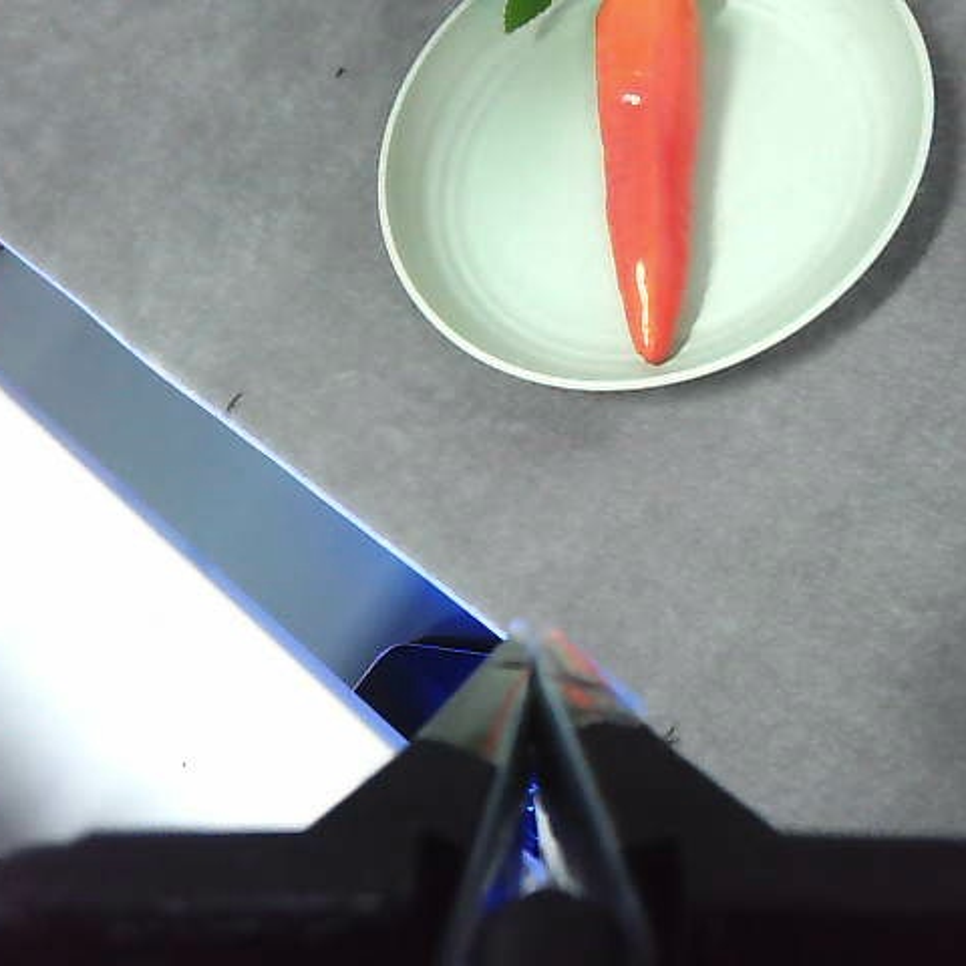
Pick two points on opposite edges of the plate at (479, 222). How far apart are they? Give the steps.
Actual size ≈ 18.9 cm
Edges: (379, 195), (914, 195)
Size in the image = 914 - 379 = 535 px
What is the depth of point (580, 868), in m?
0.091
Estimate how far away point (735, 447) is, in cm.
30.7
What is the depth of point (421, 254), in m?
0.343
